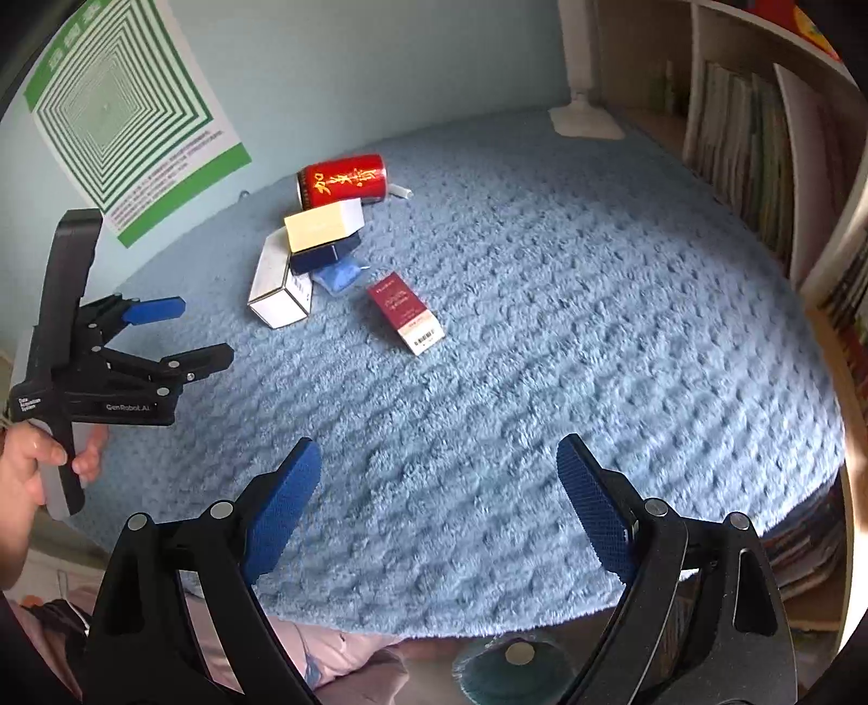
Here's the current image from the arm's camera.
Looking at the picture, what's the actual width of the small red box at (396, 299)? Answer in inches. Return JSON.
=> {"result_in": 1.2}
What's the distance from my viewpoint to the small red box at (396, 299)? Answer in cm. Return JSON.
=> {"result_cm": 28.5}
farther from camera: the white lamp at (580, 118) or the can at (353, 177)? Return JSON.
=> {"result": "white lamp"}
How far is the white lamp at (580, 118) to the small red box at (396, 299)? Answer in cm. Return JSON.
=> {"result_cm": 51.3}
